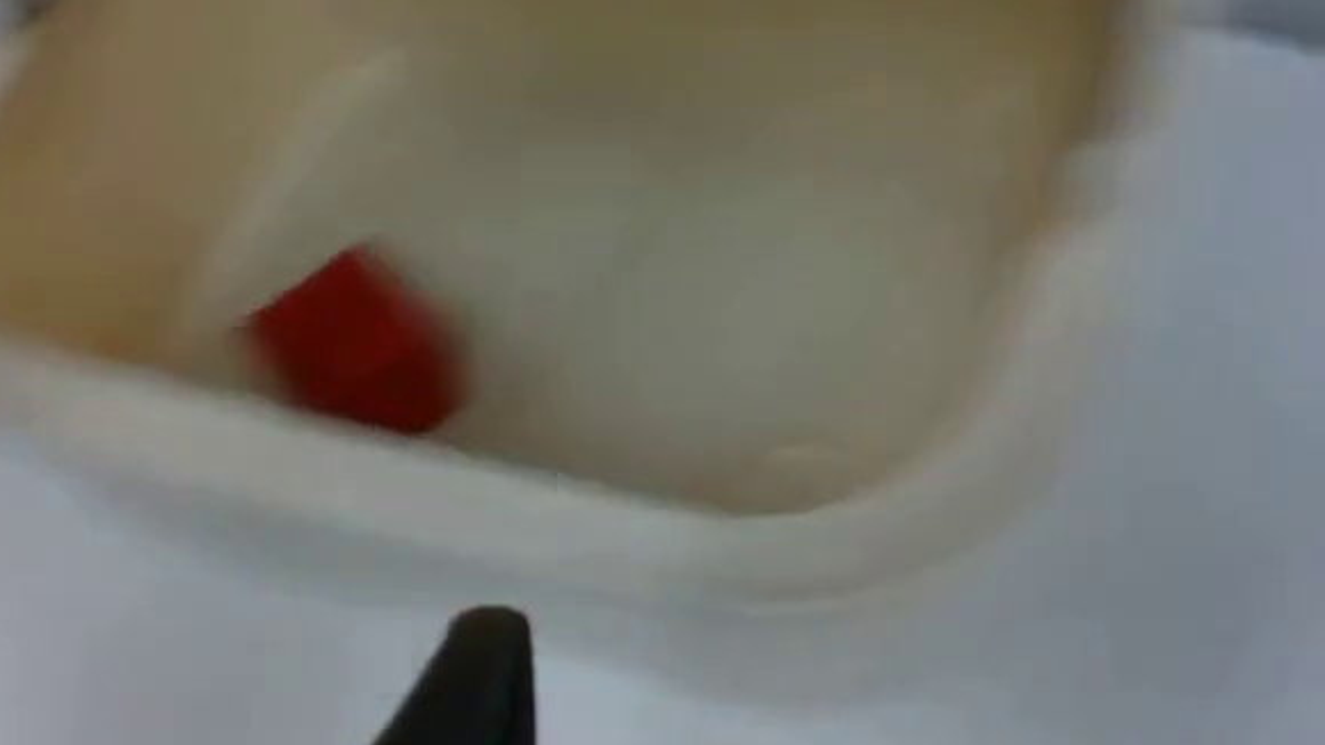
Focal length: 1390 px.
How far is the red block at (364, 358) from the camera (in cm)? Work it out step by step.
Physical span: about 6.4 cm
Edge pixels: (309, 278), (415, 433)
Span in the image = sqrt((415 - 309)^2 + (433 - 278)^2) = 188 px
Depth = focal length * physical span / span in the image = 1390 * 6.4 / 188 = 47.3 cm
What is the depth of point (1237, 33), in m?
0.53
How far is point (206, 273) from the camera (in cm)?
52.4
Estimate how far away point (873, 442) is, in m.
0.46
